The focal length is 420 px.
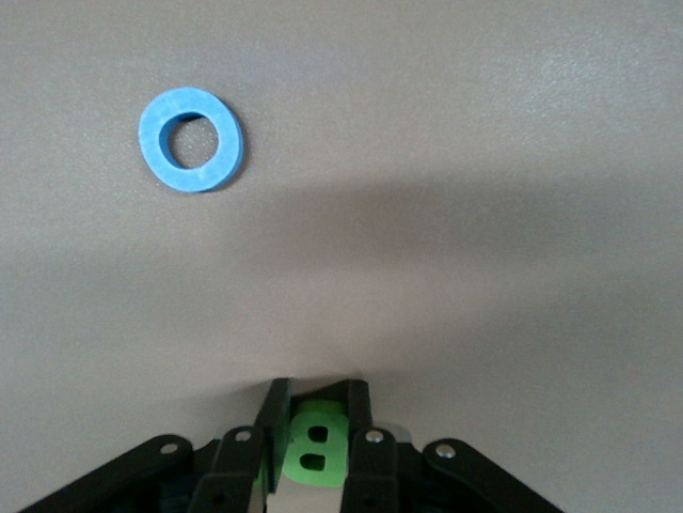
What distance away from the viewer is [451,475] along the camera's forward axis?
10.0cm

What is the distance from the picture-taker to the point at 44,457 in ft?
0.521

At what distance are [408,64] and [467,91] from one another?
0.022 metres

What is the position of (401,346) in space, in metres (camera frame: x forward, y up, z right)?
(0.155, -0.032, 0.021)

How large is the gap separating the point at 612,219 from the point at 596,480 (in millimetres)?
107

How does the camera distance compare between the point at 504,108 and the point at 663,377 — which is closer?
the point at 504,108

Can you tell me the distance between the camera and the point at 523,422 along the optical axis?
163mm

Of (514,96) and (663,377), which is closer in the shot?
(514,96)

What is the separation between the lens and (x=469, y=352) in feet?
0.513

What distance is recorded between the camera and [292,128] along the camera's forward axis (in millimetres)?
140

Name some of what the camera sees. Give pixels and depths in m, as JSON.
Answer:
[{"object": "bright green letter", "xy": [314, 448], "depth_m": 0.151}]

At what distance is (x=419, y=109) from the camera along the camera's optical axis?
0.140 m

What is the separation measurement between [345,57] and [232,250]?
0.249 ft

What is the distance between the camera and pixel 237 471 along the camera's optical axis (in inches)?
3.78

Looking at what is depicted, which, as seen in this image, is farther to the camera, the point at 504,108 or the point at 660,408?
the point at 660,408

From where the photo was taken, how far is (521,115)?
5.56 inches

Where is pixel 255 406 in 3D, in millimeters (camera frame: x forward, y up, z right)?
(158, -56, -34)

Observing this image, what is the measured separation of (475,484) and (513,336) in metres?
0.072
